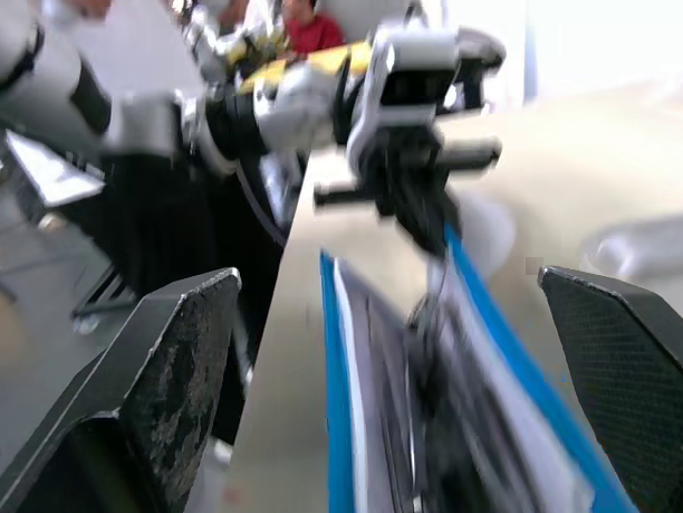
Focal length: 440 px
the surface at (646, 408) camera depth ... 7 centimetres
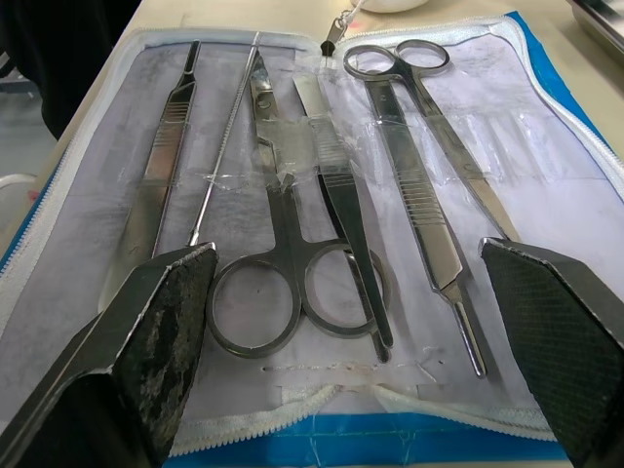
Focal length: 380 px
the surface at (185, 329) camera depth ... 8 centimetres
